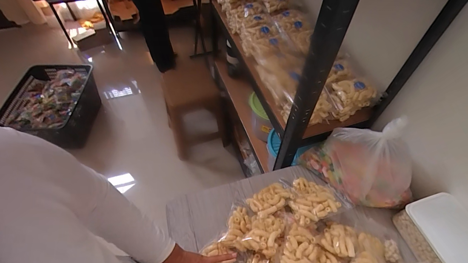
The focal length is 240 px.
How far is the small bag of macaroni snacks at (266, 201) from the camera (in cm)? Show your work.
Edges: (252, 210), (288, 189)
Actual span ~ 11.3 cm
Apparent span = sqrt((288 - 252)**2 + (210 - 189)**2) = 42 px
Distance = focal length * actual span / apparent span = 240 * 11.3 / 42 = 64.6 cm
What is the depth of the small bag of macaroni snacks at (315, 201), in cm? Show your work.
Edges: (295, 218), (344, 198)
Actual span ~ 14.0 cm
Apparent span = sqrt((344 - 295)**2 + (218 - 198)**2) = 53 px
Distance = focal length * actual span / apparent span = 240 * 14.0 / 53 = 63.4 cm
